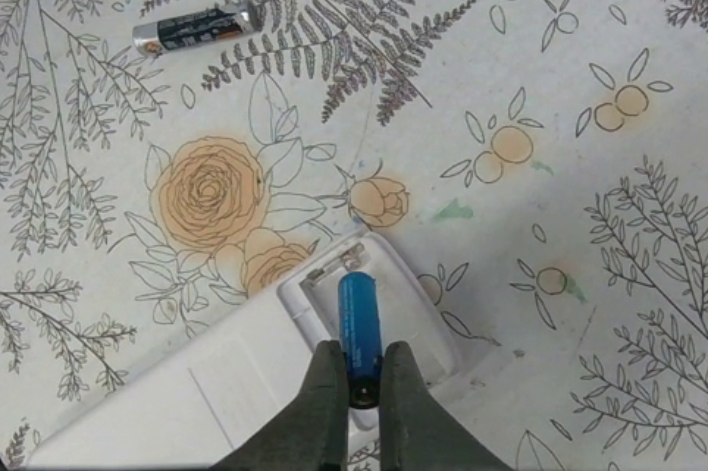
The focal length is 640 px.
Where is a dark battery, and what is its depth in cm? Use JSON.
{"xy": [222, 22], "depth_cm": 20.9}
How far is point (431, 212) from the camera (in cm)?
19.5
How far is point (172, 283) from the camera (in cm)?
21.0
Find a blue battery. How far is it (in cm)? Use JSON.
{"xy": [356, 289], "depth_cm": 16.0}
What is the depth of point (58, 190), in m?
0.22
